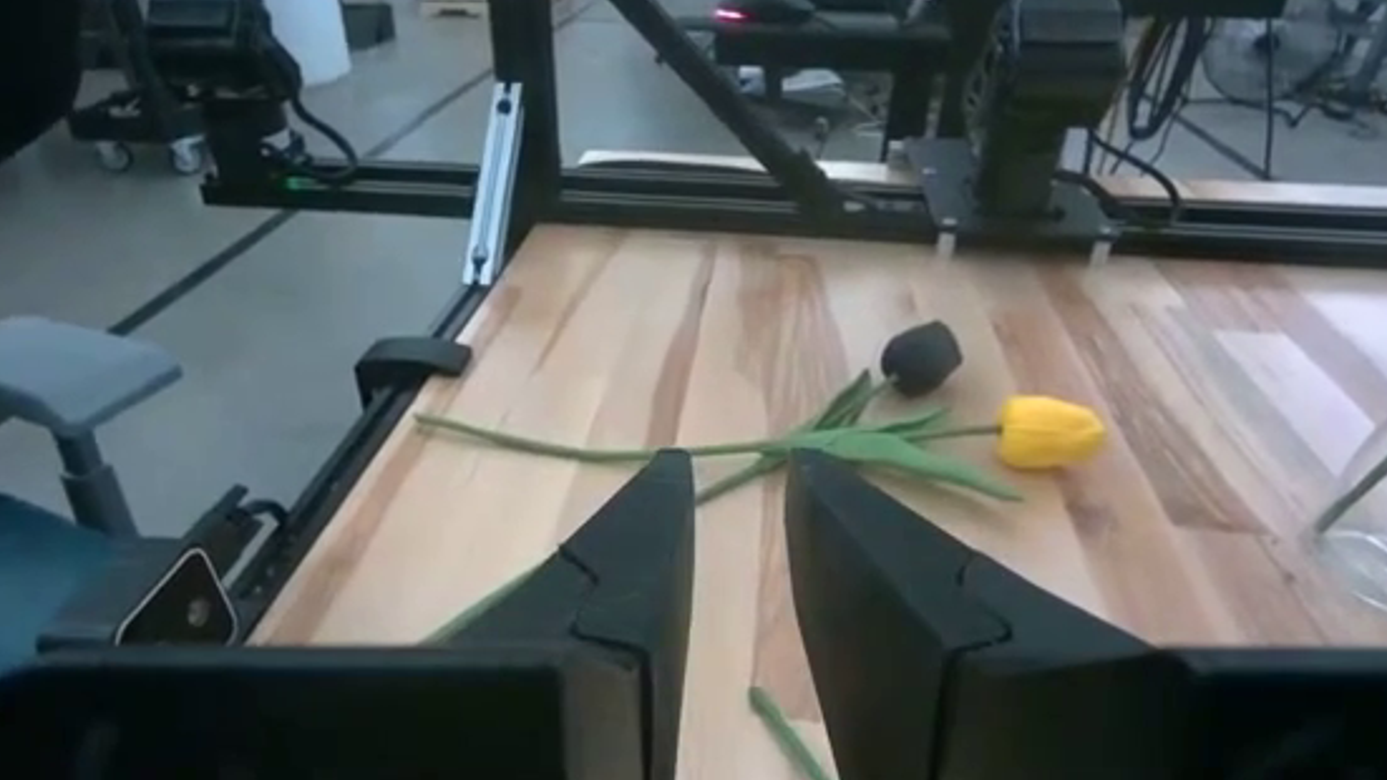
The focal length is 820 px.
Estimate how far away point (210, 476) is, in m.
1.64
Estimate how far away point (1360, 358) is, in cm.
46.6
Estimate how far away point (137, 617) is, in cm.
24.6
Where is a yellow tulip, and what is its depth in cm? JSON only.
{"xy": [1050, 429], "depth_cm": 36.7}
